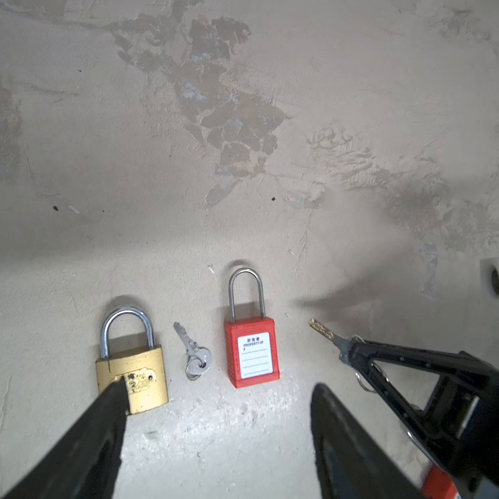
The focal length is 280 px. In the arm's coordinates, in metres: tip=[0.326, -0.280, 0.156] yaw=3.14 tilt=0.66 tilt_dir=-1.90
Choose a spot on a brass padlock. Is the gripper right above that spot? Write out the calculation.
Brass padlock: at (138, 375)
Spot straight below the gripper: (175, 336)
Gap right in the picture ≈ -0.027 m
Gap up in the picture ≈ -0.023 m
Picture right, in the arm's axes = (cos(yaw), sin(yaw)) = (cos(3.14), sin(3.14)) = (-1.000, 0.002)
Picture up, in the arm's axes = (-sin(yaw), cos(yaw)) = (-0.002, -1.000)
Move = gap right * picture right + gap up * picture up = -0.027 * (-1.000, 0.002) + (-0.023) * (-0.002, -1.000) = (0.027, 0.023) m
Goal = tip + move = (0.326, -0.280) + (0.027, 0.023) = (0.353, -0.257) m
Distance to move = sqrt(0.027^2 + 0.023^2) = 0.035 m
Lined up (within 0.02 m)? 0.035 >= 0.02, so no
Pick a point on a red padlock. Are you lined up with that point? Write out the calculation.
Red padlock: at (253, 359)
Spot straight below the gripper: (175, 336)
Gap right in the picture ≈ 0.060 m
Gap up in the picture ≈ -0.017 m
Picture right, in the arm's axes = (cos(yaw), sin(yaw)) = (cos(3.14), sin(3.14)) = (-1.000, 0.002)
Picture up, in the arm's axes = (-sin(yaw), cos(yaw)) = (-0.002, -1.000)
Move = gap right * picture right + gap up * picture up = 0.060 * (-1.000, 0.002) + (-0.017) * (-0.002, -1.000) = (-0.060, 0.017) m
Goal = tip + move = (0.326, -0.280) + (-0.060, 0.017) = (0.266, -0.263) m
Distance to move = sqrt((-0.060)^2 + 0.017^2) = 0.062 m
Lined up (within 0.02 m)? 0.062 >= 0.02, so no
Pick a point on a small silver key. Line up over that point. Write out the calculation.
Small silver key: at (194, 354)
Spot straight below the gripper: (175, 336)
Gap right in the picture ≈ 0.017 m
Gap up in the picture ≈ -0.015 m
Picture right, in the arm's axes = (cos(yaw), sin(yaw)) = (cos(3.14), sin(3.14)) = (-1.000, 0.002)
Picture up, in the arm's axes = (-sin(yaw), cos(yaw)) = (-0.002, -1.000)
Move = gap right * picture right + gap up * picture up = 0.017 * (-1.000, 0.002) + (-0.015) * (-0.002, -1.000) = (-0.017, 0.015) m
Goal = tip + move = (0.326, -0.280) + (-0.017, 0.015) = (0.309, -0.265) m
Distance to move = sqrt((-0.017)^2 + 0.015^2) = 0.023 m
Lined up before moving (within 0.02 m)? 0.023 >= 0.02, so no
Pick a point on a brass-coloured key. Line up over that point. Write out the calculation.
Brass-coloured key: at (323, 331)
Spot straight below the gripper: (175, 336)
Gap right in the picture ≈ 0.126 m
Gap up in the picture ≈ 0.000 m
Picture right, in the arm's axes = (cos(yaw), sin(yaw)) = (cos(3.14), sin(3.14)) = (-1.000, 0.002)
Picture up, in the arm's axes = (-sin(yaw), cos(yaw)) = (-0.002, -1.000)
Move = gap right * picture right + gap up * picture up = 0.126 * (-1.000, 0.002) + 0.000 * (-0.002, -1.000) = (-0.126, 0.000) m
Goal = tip + move = (0.326, -0.280) + (-0.126, 0.000) = (0.200, -0.280) m
Distance to move = sqrt((-0.126)^2 + 0.000^2) = 0.126 m
Lined up before moving (within 0.02 m)? 0.126 >= 0.02, so no
